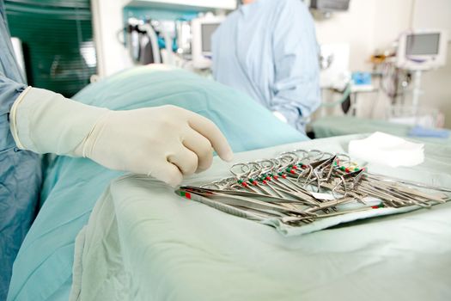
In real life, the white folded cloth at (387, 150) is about 0.104 m long.
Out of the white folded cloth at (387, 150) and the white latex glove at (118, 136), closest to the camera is the white latex glove.
